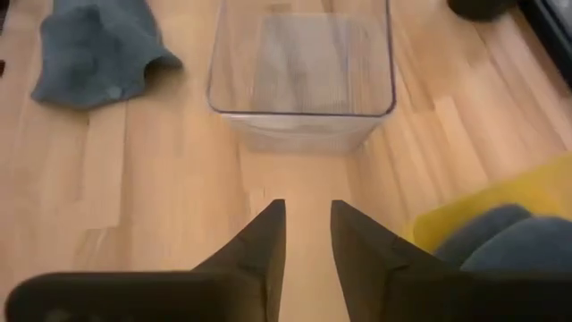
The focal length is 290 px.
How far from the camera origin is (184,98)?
1.202ft

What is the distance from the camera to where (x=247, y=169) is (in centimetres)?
32.6

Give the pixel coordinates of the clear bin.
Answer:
[304, 66]

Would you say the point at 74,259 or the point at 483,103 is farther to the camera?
the point at 483,103

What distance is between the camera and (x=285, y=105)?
35.4 centimetres

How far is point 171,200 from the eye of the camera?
12.49 inches

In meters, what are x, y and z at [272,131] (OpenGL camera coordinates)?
(-0.012, 0.028, -0.256)

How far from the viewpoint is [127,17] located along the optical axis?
34.7 cm

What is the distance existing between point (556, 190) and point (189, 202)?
1.162 ft

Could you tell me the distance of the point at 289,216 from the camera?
0.305m

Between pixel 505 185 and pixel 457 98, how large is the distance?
0.388 ft

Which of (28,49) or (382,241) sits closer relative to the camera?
(382,241)

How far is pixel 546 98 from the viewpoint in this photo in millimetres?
339

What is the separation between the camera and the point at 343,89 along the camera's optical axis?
0.358 meters

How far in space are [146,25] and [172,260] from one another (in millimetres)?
307

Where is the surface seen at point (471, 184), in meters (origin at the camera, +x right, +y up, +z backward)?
(0.198, -0.024, -0.306)

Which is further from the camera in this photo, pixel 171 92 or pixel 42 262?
pixel 171 92

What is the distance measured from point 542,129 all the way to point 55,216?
55.6 cm
